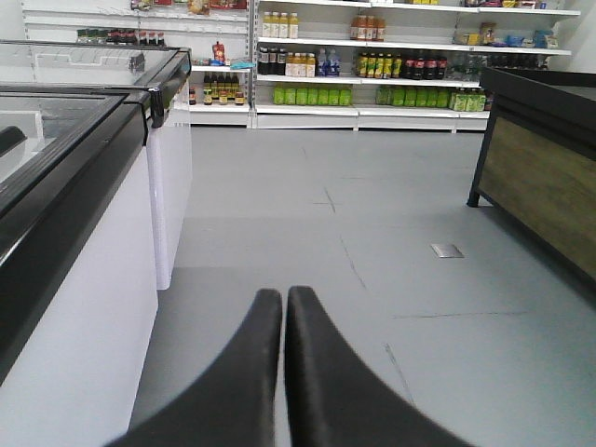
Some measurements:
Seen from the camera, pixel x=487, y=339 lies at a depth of 61.4 inches.
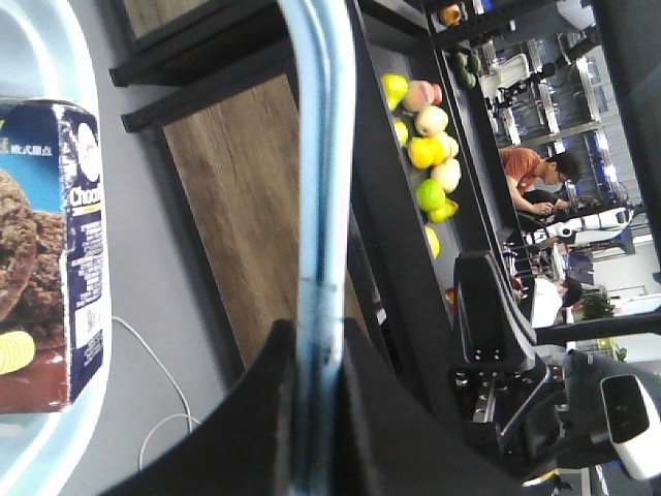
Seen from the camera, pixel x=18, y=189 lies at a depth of 7.7 inches.
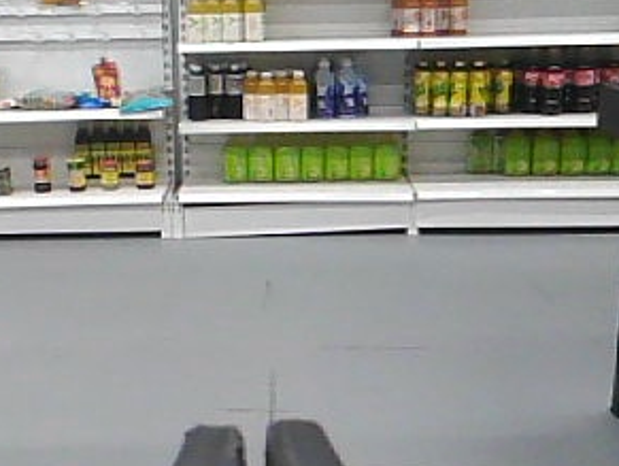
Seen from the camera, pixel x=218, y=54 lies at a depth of 158.5 inches.
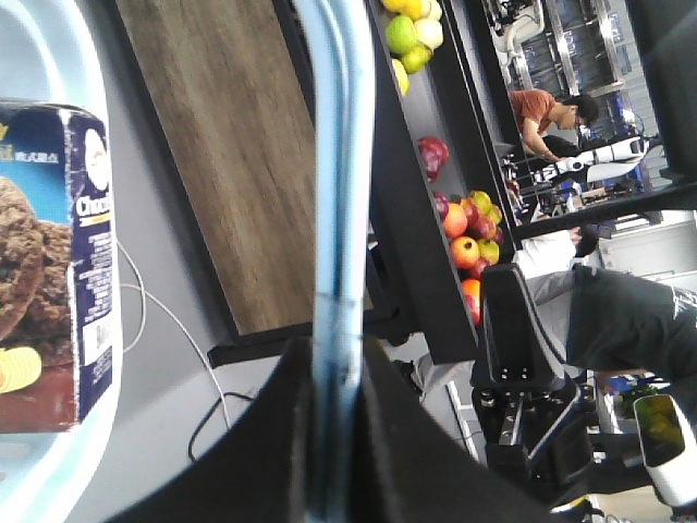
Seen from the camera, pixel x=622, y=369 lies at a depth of 78.9 inches.
